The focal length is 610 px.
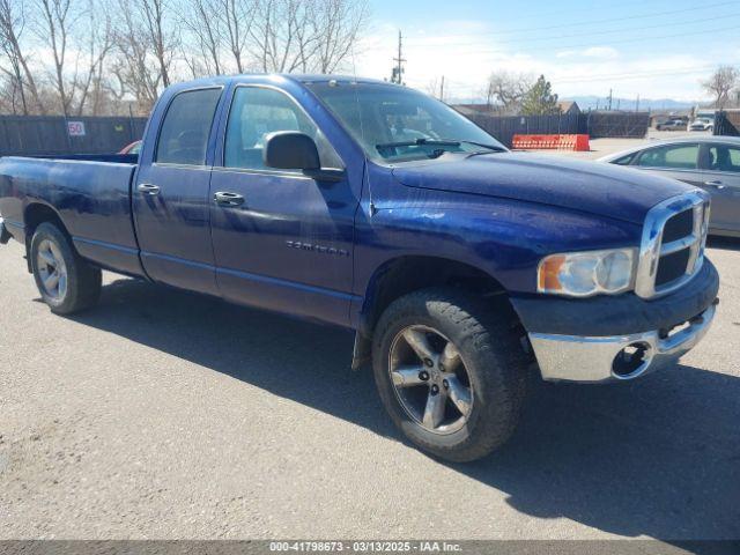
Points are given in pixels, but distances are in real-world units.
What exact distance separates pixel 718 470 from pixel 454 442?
132 cm

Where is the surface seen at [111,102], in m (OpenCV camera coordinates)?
(-19.07, -12.93, 45.09)

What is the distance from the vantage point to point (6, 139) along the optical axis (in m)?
25.8

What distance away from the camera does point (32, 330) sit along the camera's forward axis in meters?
5.26

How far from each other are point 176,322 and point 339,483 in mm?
3004

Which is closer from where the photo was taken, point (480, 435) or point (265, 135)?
point (480, 435)

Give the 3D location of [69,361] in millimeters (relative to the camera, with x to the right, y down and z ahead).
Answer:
(-2229, 623, 4539)

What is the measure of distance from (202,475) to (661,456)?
2.36 m

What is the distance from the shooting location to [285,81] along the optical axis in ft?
12.5

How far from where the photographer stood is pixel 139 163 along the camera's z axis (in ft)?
15.1

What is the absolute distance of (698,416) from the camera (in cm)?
356

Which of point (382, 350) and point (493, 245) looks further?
point (382, 350)

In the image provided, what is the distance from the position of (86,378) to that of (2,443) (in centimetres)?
85

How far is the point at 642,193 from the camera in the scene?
289 cm

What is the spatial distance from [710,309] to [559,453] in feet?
3.63

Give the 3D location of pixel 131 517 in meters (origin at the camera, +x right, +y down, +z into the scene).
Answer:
(-1.08, 1.08, 2.76)

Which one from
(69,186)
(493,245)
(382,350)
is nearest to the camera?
(493,245)

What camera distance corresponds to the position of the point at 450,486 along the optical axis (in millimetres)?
2967

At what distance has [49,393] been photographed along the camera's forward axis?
4.00 meters

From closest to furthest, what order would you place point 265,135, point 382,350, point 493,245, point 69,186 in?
1. point 493,245
2. point 382,350
3. point 265,135
4. point 69,186

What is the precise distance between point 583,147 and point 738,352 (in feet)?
104

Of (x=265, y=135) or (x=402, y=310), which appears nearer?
(x=402, y=310)

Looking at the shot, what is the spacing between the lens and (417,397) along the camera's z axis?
3.36m
